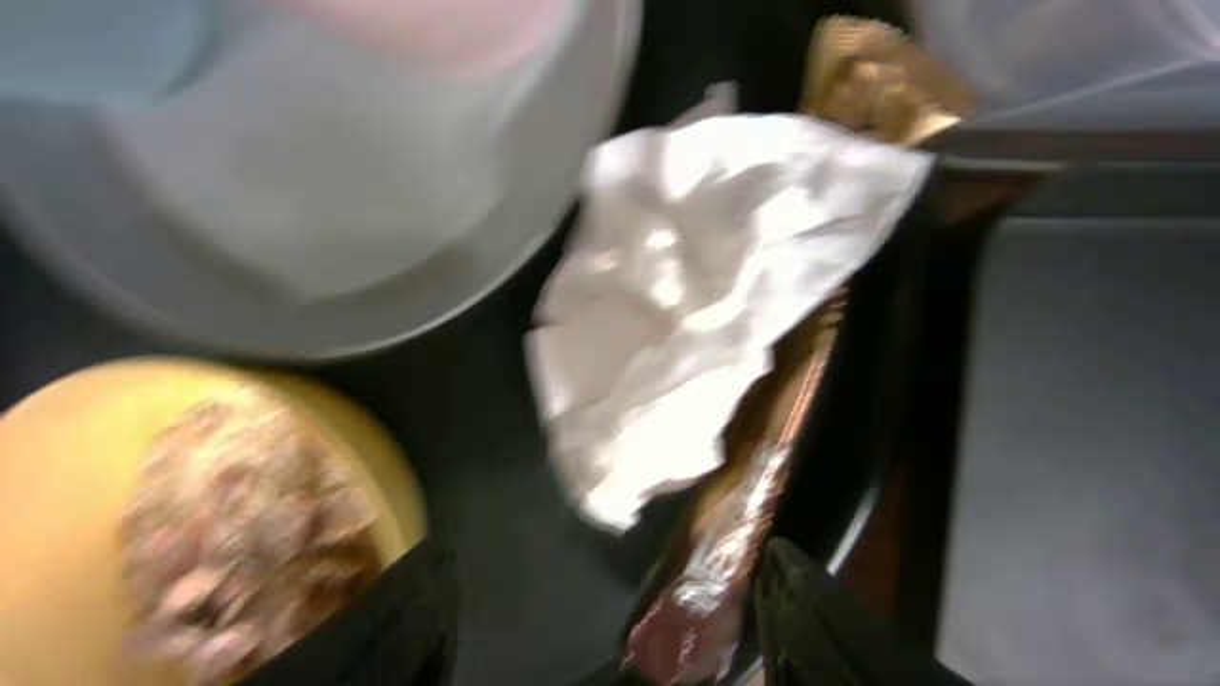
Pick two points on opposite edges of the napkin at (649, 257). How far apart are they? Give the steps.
Physical size ≈ 5.3 cm
Edges: (583, 209), (769, 345)
Size in the image = √((769 − 583)² + (345 − 209)²) = 230 px
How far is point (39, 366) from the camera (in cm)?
19.9
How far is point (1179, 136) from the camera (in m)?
0.163
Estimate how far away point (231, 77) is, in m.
0.181
